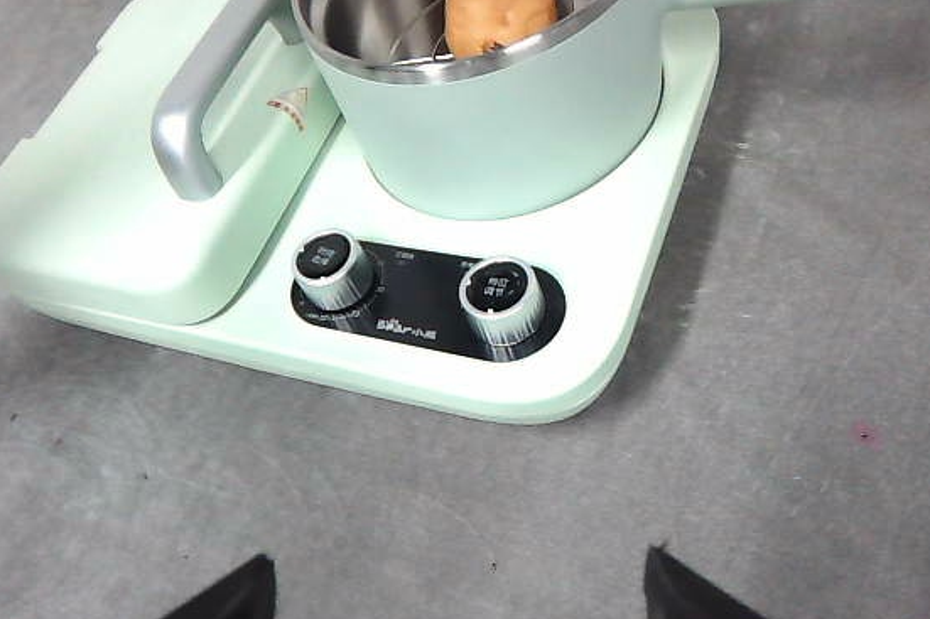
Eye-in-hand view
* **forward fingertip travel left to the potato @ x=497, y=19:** 259 millimeters.
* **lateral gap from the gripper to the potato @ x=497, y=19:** 17 millimeters to the right.
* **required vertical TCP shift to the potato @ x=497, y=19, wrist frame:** 104 millimeters up.
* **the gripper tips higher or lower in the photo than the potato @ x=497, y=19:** Lower.
